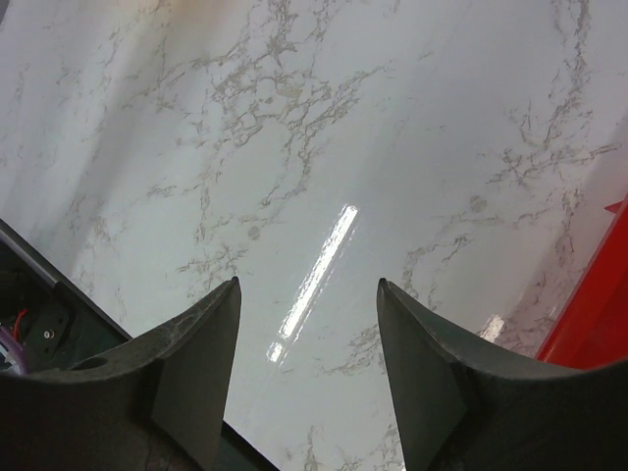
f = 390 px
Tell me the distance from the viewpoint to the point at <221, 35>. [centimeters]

39.0 centimeters

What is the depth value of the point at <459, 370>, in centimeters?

6.8 centimeters

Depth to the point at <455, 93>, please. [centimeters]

30.2 centimeters

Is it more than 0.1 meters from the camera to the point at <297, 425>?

yes

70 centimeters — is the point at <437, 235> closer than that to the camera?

yes

